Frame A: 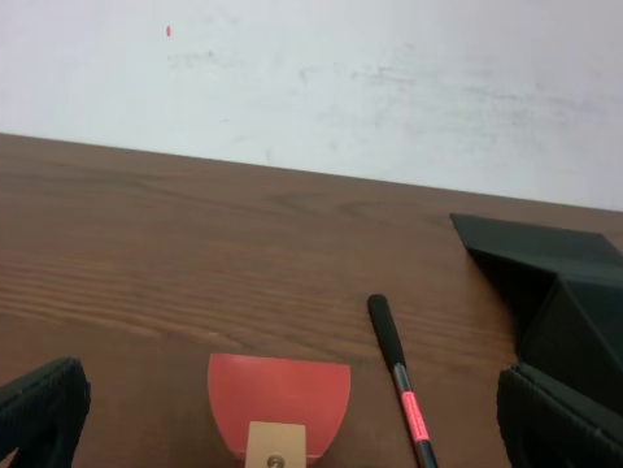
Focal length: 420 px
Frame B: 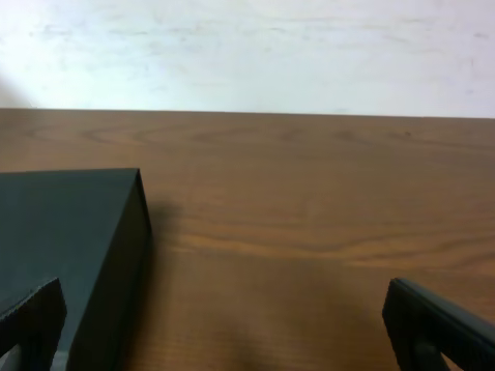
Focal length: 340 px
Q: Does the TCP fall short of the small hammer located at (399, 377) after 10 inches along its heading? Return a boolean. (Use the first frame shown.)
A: False
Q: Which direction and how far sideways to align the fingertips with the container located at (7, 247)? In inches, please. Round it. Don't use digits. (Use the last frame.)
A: Six inches to the left.
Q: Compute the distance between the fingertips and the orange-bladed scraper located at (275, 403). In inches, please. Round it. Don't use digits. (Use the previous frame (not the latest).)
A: Seven inches.
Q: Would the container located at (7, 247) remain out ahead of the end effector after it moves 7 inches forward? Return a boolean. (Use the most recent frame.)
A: False
